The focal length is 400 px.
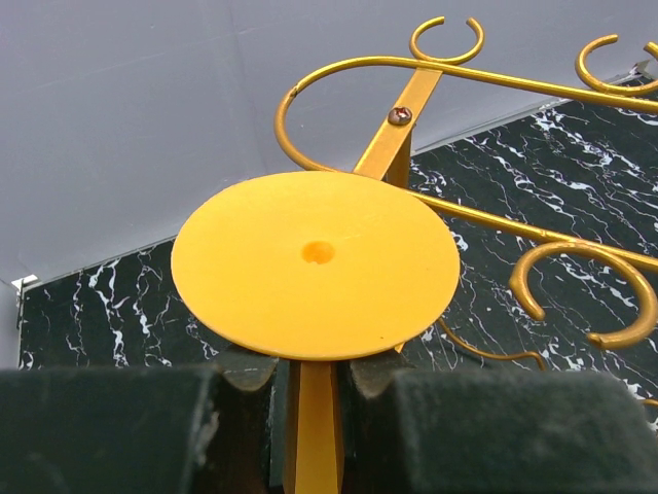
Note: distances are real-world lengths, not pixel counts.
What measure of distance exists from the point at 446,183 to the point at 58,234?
1.826 ft

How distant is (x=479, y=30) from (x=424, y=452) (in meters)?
0.206

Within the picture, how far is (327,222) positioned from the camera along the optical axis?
0.115 metres

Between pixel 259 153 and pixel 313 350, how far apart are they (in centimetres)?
53.1

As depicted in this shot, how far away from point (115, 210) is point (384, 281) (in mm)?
545

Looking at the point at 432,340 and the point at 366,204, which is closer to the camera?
the point at 366,204

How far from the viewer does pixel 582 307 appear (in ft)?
1.513

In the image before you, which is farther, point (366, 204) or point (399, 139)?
point (399, 139)

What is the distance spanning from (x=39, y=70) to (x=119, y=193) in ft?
0.555

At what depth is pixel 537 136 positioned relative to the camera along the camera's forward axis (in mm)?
660

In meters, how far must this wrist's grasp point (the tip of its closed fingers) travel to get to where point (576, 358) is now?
0.400

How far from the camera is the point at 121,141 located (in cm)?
49.3

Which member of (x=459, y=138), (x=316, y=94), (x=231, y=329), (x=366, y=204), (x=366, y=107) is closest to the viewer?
(x=231, y=329)

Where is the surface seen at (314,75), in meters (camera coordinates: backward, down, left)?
(-0.187, -0.081, 0.003)

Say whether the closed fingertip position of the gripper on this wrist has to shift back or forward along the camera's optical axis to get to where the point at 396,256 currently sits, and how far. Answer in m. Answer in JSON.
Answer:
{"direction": "back", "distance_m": 0.045}

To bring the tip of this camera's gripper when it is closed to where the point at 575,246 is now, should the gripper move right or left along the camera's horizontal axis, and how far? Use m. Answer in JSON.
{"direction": "right", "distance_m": 0.076}

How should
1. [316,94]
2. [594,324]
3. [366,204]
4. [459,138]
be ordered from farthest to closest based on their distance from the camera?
1. [459,138]
2. [316,94]
3. [594,324]
4. [366,204]

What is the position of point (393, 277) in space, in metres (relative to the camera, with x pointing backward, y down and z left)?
(-0.099, 0.007, -0.018)

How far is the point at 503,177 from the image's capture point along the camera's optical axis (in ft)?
1.991

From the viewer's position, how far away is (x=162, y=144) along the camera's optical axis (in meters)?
0.517

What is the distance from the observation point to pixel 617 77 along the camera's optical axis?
0.757 meters

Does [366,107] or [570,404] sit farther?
[366,107]

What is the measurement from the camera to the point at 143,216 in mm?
574

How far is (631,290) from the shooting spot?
1.535 feet

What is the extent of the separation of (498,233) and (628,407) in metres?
0.553

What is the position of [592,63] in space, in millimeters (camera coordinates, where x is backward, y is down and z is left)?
(-720, -337, -491)

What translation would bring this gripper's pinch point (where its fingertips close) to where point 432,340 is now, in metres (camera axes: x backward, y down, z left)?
(-0.303, 0.083, -0.127)
